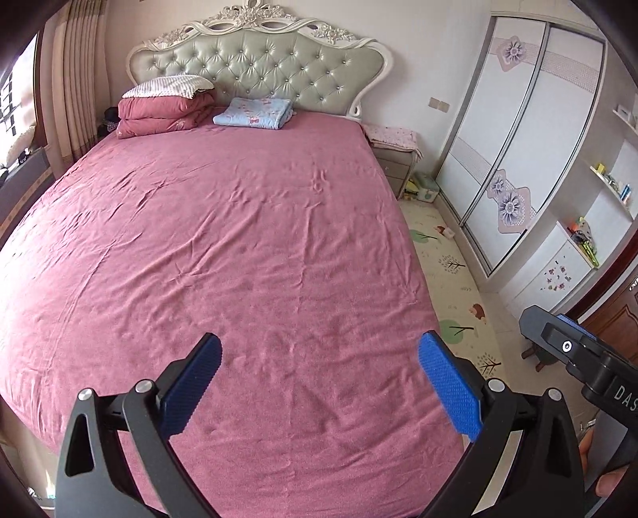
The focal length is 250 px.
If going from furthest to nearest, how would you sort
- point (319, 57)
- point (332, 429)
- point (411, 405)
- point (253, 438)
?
point (319, 57) > point (411, 405) > point (332, 429) > point (253, 438)

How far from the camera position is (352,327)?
0.54m

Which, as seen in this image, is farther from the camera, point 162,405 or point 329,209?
point 329,209

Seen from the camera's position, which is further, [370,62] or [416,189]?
[416,189]

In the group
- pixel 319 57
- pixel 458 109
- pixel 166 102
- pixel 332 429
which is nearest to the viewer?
pixel 332 429

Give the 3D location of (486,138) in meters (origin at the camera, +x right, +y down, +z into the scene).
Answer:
(1.255, -0.965, 1.350)

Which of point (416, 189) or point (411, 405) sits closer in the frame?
point (411, 405)

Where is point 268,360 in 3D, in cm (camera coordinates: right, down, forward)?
(-10.3, 18.7, 45.8)

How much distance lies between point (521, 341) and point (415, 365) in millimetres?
1436

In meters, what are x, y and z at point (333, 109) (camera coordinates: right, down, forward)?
(0.105, -1.192, 1.591)

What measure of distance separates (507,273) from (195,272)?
5.775 feet

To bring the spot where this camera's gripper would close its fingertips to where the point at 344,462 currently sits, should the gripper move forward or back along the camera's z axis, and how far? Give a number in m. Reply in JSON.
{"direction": "forward", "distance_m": 0.204}

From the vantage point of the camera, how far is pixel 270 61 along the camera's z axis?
4.176 ft

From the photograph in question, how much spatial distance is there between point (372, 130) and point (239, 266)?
65.41 inches

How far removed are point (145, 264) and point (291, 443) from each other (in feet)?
1.84

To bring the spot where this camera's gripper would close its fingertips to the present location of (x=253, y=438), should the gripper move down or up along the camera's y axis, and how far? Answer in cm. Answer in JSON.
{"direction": "down", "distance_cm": 27.3}

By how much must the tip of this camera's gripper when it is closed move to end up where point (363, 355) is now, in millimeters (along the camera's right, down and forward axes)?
(93, 156, 368)

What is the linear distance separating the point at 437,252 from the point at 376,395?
1428 mm

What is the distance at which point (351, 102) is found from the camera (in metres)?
1.54

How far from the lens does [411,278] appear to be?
68.4 centimetres

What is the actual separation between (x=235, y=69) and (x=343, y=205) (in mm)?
1481

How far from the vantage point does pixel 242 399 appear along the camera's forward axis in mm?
393

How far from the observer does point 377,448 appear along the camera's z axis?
361 mm

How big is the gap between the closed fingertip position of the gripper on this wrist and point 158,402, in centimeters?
9.0

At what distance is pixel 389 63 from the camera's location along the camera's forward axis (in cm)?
129.3

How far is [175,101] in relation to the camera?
1.01 m

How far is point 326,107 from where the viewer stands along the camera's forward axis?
1573 mm
